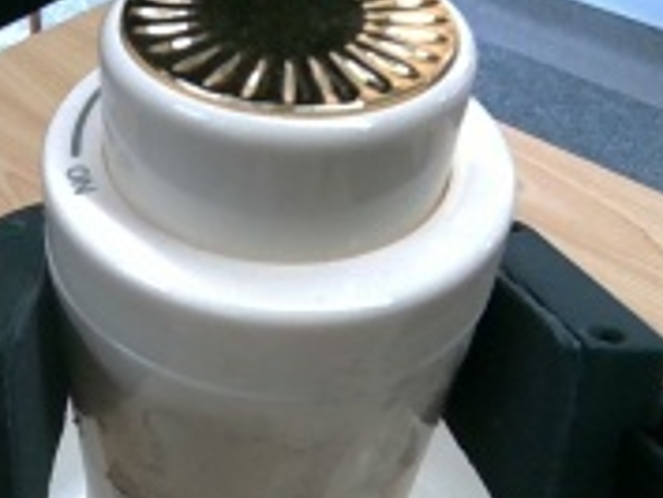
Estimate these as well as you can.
the spot at (x=391, y=46) camera depth: 6.3 centimetres
spatial distance the spot at (x=391, y=189) to the spot at (x=24, y=331): 3.5 centimetres
camera range to the white grinder jar @ (x=279, y=312): 6.0 centimetres
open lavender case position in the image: not in this picture
